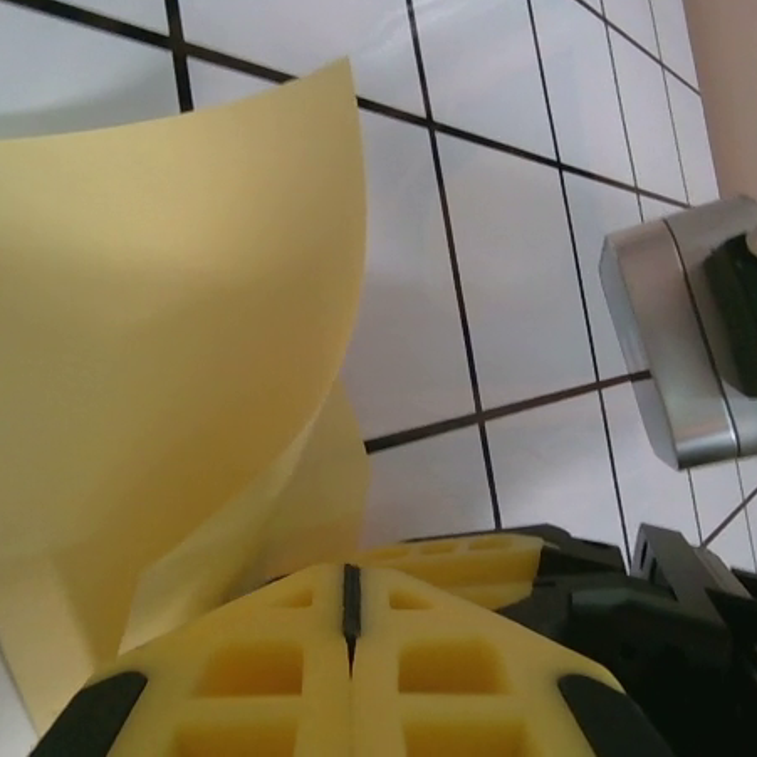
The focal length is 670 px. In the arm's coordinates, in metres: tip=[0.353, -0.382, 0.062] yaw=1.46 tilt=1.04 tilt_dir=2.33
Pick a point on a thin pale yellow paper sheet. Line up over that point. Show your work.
Thin pale yellow paper sheet: at (108, 313)
Going straight down, the gripper lands at: (151, 580)
Offset right in the picture: about -0.015 m
Offset up in the picture: about 0.051 m
Picture right, in the arm's axes = (cos(yaw), sin(yaw)) = (cos(1.46), sin(1.46)) = (0.111, 0.994)
Picture up, in the arm's axes = (-sin(yaw), cos(yaw)) = (-0.994, 0.111)
Move = offset right * picture right + offset up * picture up = -0.015 * (0.111, 0.994) + 0.051 * (-0.994, 0.111) = (-0.052, -0.009) m
Target = tip + move = (0.353, -0.382) + (-0.052, -0.009) = (0.301, -0.391) m
Length of the move = sqrt((-0.052)^2 + (-0.009)^2) = 0.053 m
Lined up before the move (within 0.02 m)? 0.053 >= 0.02, so no
